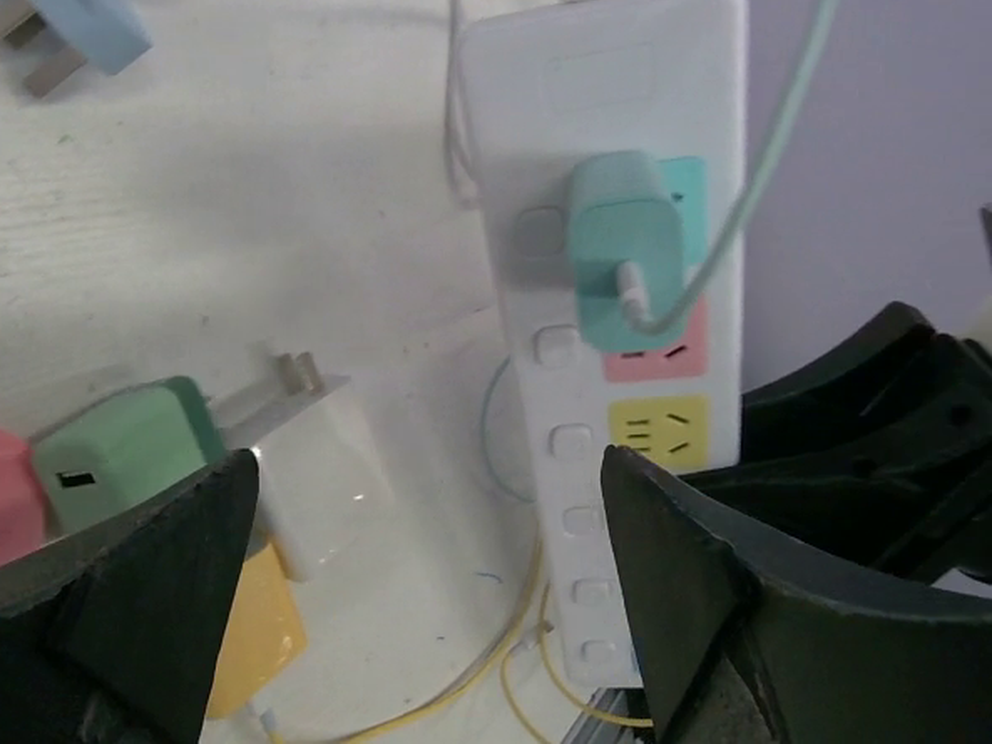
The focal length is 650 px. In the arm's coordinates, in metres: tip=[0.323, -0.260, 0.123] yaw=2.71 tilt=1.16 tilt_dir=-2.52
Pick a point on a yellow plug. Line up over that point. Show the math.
Yellow plug: pixel (265, 636)
Going straight down, the gripper lands at: (188, 435)
Offset right in the picture ~ 0.016 m
Offset up in the picture ~ -0.065 m
Picture right, in the arm's axes = (cos(yaw), sin(yaw)) = (cos(2.71), sin(2.71)) = (-0.908, 0.418)
Picture up, in the arm's axes = (-sin(yaw), cos(yaw)) = (-0.418, -0.908)
Move = offset right * picture right + offset up * picture up = 0.016 * (-0.908, 0.418) + (-0.065) * (-0.418, -0.908) = (0.013, 0.066) m
New position = tip + move = (0.323, -0.260) + (0.013, 0.066) = (0.336, -0.194) m
Length of the move = sqrt(0.013**2 + 0.066**2) = 0.067 m
Already lined up (within 0.02 m)? 0.067 >= 0.02, so no
